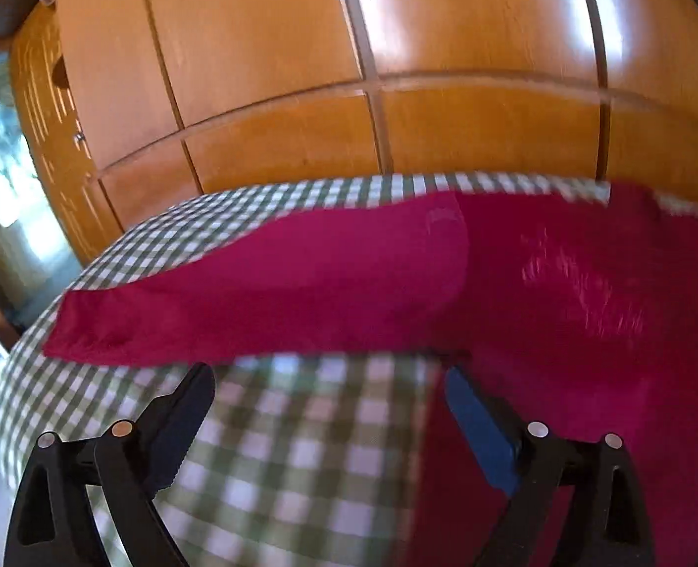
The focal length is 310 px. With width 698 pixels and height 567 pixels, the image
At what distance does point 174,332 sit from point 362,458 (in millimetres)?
159

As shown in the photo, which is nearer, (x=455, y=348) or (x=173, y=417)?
(x=173, y=417)

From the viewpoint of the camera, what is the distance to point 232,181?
548 millimetres

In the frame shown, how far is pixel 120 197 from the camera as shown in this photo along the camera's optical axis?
63.5 cm

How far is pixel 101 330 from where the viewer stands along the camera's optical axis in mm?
208

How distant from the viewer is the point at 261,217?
1.098ft

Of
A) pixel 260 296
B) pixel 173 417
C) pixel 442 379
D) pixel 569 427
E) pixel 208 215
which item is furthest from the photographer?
pixel 208 215

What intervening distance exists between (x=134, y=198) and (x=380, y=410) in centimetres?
80.4

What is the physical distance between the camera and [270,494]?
0.105 meters

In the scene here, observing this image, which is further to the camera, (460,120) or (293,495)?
(460,120)

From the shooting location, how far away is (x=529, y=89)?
1.080 ft

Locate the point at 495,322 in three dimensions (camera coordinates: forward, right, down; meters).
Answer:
(0.155, 0.082, 0.022)

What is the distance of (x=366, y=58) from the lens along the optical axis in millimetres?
365

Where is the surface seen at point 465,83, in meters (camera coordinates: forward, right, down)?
(0.356, 0.177, -0.293)

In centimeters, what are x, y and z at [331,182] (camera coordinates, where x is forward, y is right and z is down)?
(39.3, -2.2, -13.5)

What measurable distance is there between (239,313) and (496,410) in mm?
169

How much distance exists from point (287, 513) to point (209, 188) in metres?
0.615

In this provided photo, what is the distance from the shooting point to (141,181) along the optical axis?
589 millimetres

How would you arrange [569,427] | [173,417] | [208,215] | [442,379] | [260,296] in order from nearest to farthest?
[173,417] → [569,427] → [442,379] → [260,296] → [208,215]

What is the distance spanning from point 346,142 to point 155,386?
0.439 meters

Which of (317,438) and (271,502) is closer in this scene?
(271,502)

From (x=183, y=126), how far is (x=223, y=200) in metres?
0.254

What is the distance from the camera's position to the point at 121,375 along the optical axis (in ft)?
0.565
